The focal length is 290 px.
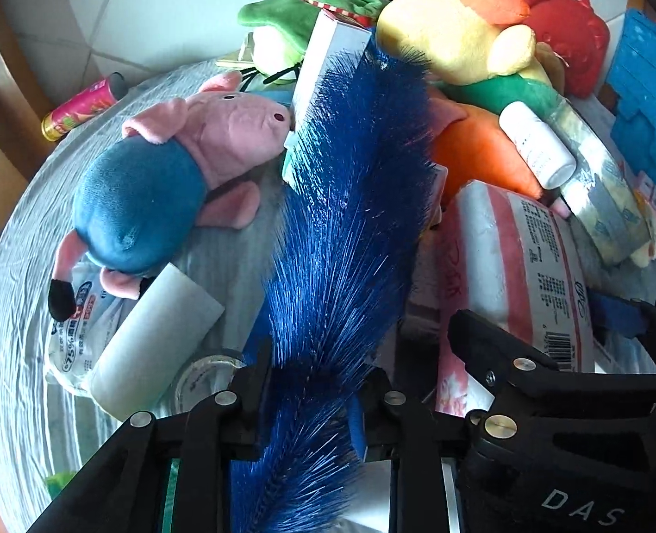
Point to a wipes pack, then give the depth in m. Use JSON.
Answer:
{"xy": [71, 342], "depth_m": 0.141}

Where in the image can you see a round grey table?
(11, 323)

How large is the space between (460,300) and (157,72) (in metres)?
0.650

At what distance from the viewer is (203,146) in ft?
0.549

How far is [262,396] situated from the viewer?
0.078 m

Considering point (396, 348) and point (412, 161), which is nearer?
point (412, 161)

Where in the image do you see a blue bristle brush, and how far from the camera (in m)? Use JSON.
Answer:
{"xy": [353, 194], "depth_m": 0.108}

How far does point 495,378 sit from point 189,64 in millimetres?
627

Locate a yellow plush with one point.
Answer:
[455, 32]

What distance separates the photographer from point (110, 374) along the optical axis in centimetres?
11.9

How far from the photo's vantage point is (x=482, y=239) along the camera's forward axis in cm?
11.3

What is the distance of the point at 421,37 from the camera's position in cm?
13.0

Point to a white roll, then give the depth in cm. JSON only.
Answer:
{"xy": [154, 342], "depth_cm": 13.5}

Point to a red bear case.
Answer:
(566,36)

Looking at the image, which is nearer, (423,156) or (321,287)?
(321,287)

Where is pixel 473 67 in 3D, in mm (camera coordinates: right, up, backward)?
(102, 134, -141)

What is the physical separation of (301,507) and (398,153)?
0.499 ft

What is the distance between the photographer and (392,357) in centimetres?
15.6

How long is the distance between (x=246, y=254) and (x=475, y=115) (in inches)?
7.16

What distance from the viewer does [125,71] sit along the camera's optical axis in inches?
14.79

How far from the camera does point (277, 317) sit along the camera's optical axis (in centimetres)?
10.5

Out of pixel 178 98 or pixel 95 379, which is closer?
pixel 95 379

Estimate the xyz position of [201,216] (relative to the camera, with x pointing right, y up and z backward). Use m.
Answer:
(-0.097, 0.039, -0.202)
